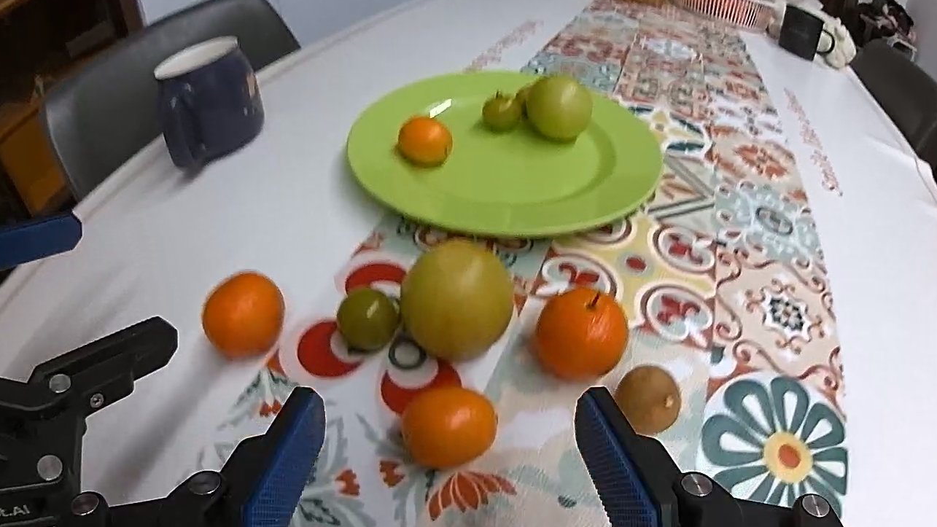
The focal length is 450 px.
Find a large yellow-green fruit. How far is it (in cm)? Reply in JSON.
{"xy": [457, 291], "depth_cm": 17.8}
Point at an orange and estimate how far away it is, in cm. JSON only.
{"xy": [243, 314], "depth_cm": 18.4}
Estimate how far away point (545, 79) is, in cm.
29.8
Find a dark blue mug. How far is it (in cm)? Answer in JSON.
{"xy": [210, 97], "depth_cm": 29.8}
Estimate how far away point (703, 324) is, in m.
0.208
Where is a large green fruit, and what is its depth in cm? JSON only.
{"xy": [558, 106], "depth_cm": 29.2}
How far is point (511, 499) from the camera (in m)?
0.157
